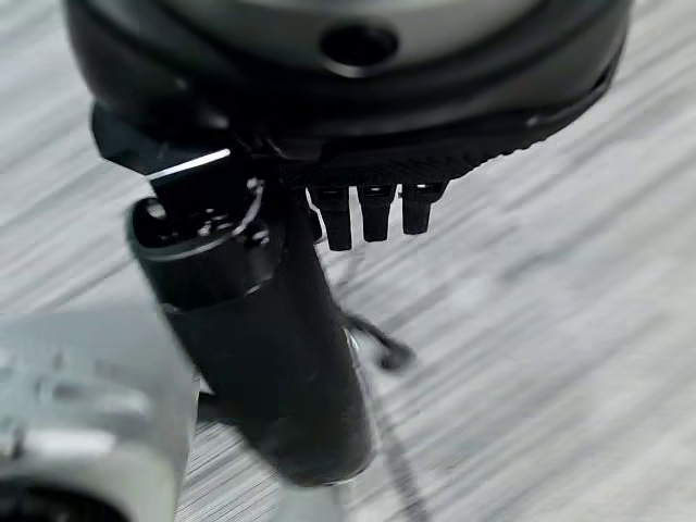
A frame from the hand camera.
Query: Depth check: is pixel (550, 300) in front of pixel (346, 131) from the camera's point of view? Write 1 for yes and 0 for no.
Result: 0
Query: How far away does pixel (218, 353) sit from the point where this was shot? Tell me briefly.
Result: Approximately 72 mm.
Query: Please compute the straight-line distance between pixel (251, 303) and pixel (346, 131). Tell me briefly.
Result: Approximately 37 mm.
